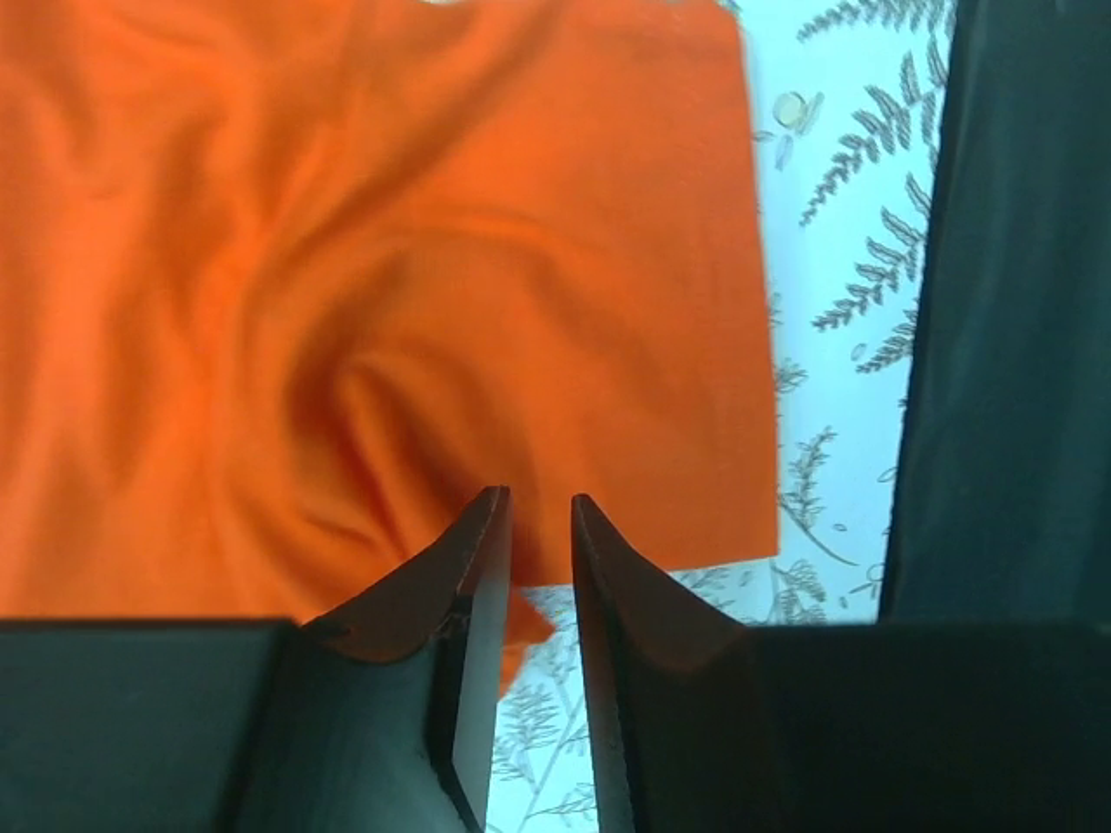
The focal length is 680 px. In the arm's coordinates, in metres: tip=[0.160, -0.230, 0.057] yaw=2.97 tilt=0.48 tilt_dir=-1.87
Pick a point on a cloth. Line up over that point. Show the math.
Cloth: pixel (353, 264)
Spot straight below the gripper: (527, 427)
Gap right in the image: about -0.042 m
Gap up in the image: about 0.045 m
Image right, in the arm's axes = (cos(yaw), sin(yaw)) = (cos(2.97), sin(2.97)) = (-0.985, 0.171)
Image up, in the arm's axes = (-sin(yaw), cos(yaw)) = (-0.171, -0.985)
Move = gap right * image right + gap up * image up = -0.042 * (-0.985, 0.171) + 0.045 * (-0.171, -0.985) = (0.034, -0.052) m
New position = tip + move = (0.160, -0.230) + (0.034, -0.052) = (0.194, -0.282) m
Length of the move = sqrt(0.034^2 + (-0.052)^2) = 0.062 m
Lined up already (within 0.02 m)? 0.062 >= 0.02, so no
